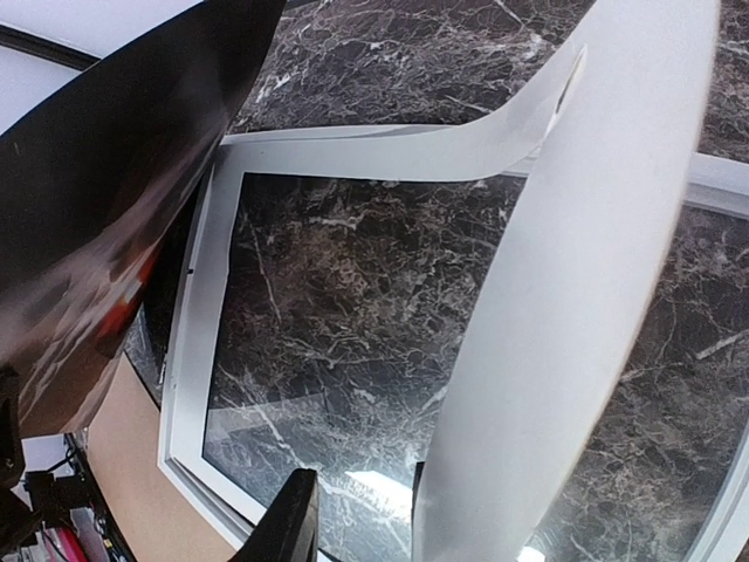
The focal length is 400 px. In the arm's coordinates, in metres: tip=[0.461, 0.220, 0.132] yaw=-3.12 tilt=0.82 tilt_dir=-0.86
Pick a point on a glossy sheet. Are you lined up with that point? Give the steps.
Glossy sheet: at (102, 164)
Going straight down, the gripper lands at: (496, 413)
Error right in the image: about -0.117 m
Error up in the image: about 0.112 m
Image right, in the arm's axes = (cos(yaw), sin(yaw)) = (cos(-3.12), sin(-3.12)) = (-1.000, -0.022)
Image up, in the arm's axes = (-sin(yaw), cos(yaw)) = (0.022, -1.000)
Move = error right * image right + error up * image up = -0.117 * (-1.000, -0.022) + 0.112 * (0.022, -1.000) = (0.119, -0.109) m
Target = tip + move = (0.461, 0.220) + (0.119, -0.109) = (0.580, 0.111) m
Distance to move = sqrt(0.119^2 + (-0.109)^2) = 0.161 m
Lined up (within 0.02 m)? 0.161 >= 0.02, so no
